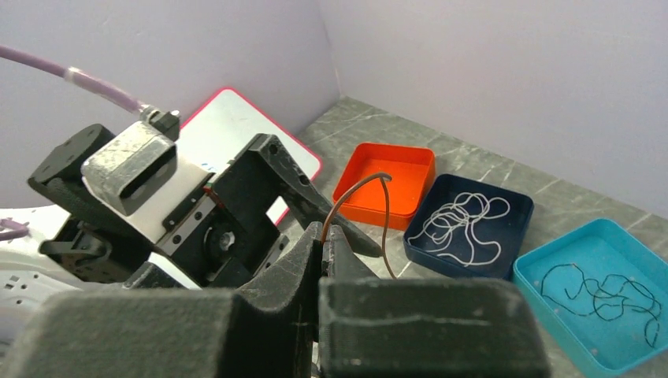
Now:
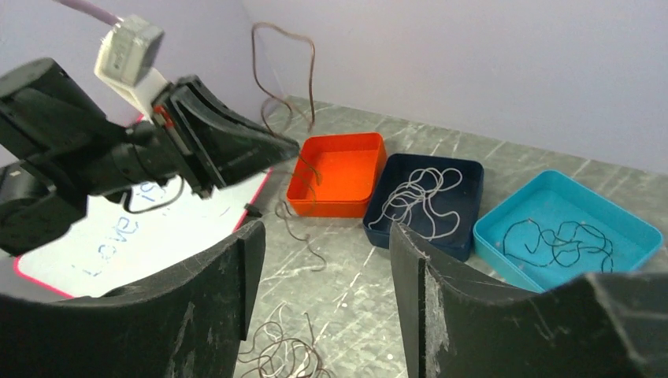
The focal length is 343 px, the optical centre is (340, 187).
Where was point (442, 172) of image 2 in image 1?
[489, 200]
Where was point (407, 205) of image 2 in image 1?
[449, 227]
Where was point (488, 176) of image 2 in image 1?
[536, 211]
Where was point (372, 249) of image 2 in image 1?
[408, 263]
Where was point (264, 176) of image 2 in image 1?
[314, 171]
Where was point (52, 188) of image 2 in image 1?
moved
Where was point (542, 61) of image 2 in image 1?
[617, 106]
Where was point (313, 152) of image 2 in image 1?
[363, 157]
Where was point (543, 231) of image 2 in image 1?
[586, 279]
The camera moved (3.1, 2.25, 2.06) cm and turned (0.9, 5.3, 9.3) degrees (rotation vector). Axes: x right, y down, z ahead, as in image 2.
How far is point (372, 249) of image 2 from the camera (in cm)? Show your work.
In image 1: (408, 263)
Lens distortion: small
Corrected for the turn = (408, 263) rotated by (-0.9, -5.3, -9.3) degrees = (387, 258)
Shift in x = 387 − 372 = 15 px
Pixels from centre = 387 − 340 = 47 px
Depth = (focal length × move right − pixels from centre × move ahead) ÷ shift = (343 × 3.1 − 47 × 2.06) ÷ 15 = (1063.3 − 96.82) ÷ 15 = 966.48 ÷ 15 = 64.4 cm
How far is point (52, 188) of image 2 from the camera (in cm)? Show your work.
In image 1: it moved, so can't triangulate
Depth ≈ 29.3 cm
